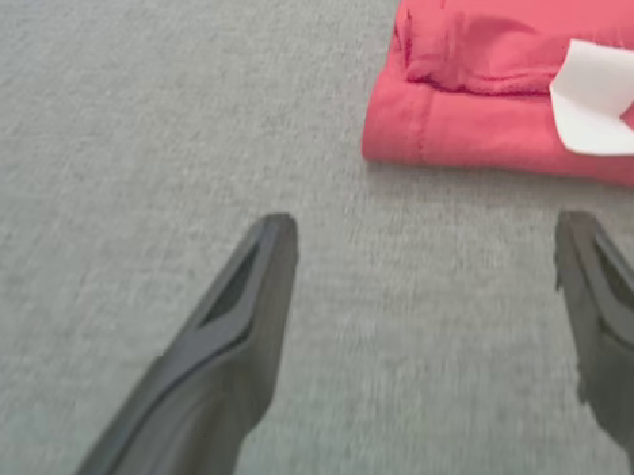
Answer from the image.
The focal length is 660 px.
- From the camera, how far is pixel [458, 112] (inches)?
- The depth is 7 inches.
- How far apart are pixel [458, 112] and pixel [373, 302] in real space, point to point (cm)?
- About 6 centimeters, straight-line.
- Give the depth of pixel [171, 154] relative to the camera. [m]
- Estimated at 0.21 meters.
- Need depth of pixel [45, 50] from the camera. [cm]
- It's 26 centimeters away.
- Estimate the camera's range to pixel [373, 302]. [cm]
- Depth: 16 centimeters.
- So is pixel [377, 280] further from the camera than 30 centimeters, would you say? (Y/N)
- N
